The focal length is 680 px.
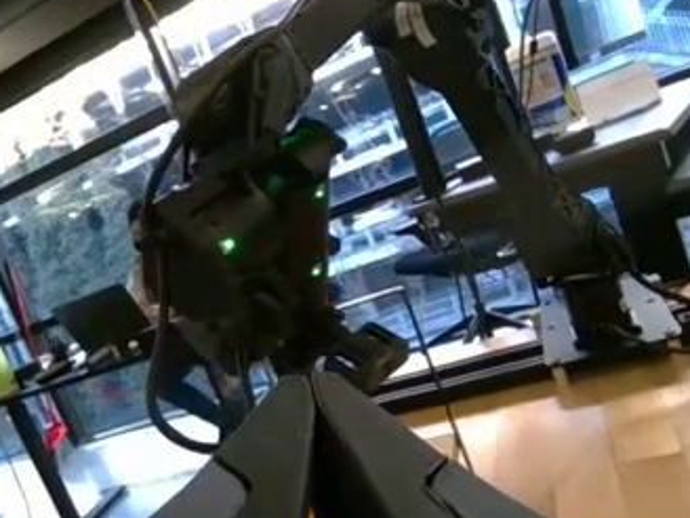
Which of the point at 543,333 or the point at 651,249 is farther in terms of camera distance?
the point at 651,249

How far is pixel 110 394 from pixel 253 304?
132.99 inches

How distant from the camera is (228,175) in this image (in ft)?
1.345

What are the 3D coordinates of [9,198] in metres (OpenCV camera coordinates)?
(-1.820, -0.328, 3.491)

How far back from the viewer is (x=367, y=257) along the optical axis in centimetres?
335.8

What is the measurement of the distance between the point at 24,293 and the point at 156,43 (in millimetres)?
1557

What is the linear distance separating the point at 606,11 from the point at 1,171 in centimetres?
300.0

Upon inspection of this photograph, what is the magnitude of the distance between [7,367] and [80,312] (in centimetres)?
33.2

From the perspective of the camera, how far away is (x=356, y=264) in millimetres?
3373

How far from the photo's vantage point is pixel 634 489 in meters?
0.505

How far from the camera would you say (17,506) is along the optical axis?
3.068 meters

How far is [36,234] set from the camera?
11.535 feet

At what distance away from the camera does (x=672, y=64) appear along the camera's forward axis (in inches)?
118.36

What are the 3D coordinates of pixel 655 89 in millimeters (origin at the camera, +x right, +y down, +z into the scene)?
(581, -320, 1395)

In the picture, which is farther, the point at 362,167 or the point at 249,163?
the point at 362,167

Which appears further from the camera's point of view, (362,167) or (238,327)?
(362,167)

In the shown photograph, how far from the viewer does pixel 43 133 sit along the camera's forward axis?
340.7 centimetres

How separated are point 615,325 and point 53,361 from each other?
2241mm

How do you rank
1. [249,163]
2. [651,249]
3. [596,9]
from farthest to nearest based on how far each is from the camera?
[596,9] > [651,249] > [249,163]

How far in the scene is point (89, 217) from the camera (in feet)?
11.378

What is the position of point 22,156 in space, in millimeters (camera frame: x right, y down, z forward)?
(-1718, -546, 3440)

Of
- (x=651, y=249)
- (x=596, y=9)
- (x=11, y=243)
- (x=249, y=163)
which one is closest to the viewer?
(x=249, y=163)

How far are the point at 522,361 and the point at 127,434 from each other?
324.7cm
